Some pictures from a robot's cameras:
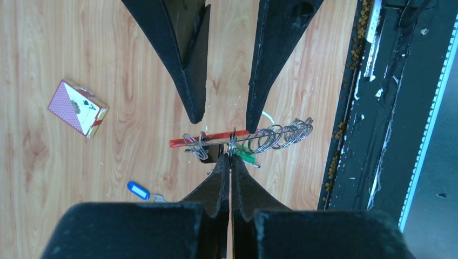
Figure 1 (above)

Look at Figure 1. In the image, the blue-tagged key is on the left.
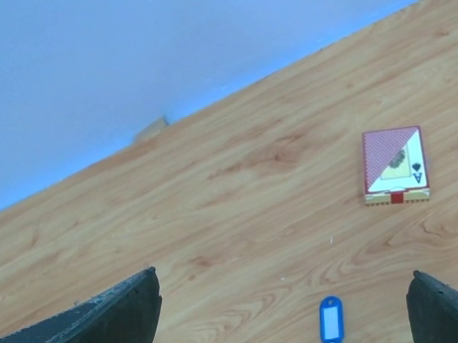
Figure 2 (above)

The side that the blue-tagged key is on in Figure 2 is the right.
